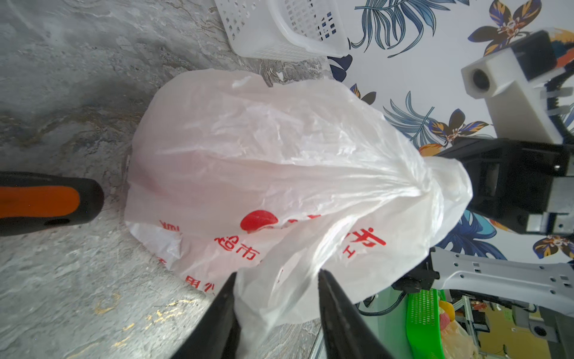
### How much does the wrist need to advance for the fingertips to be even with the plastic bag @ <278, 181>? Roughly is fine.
1 inch

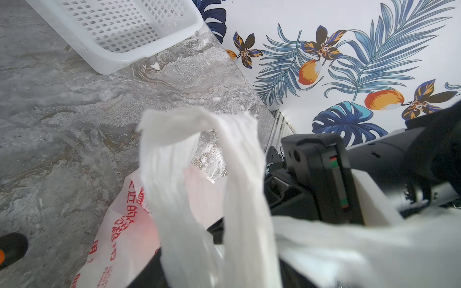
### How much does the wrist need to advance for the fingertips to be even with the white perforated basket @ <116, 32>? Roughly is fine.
13 inches

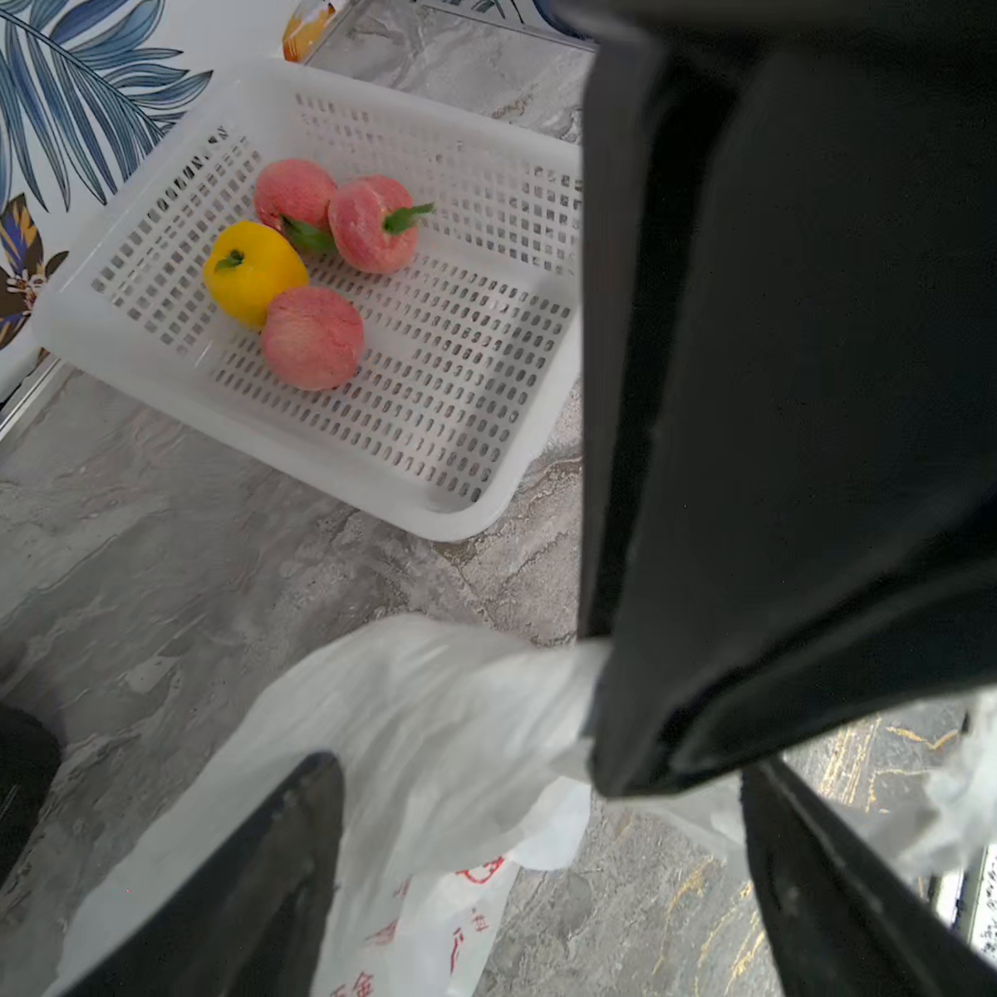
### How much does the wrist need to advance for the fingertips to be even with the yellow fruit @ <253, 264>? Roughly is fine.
15 inches

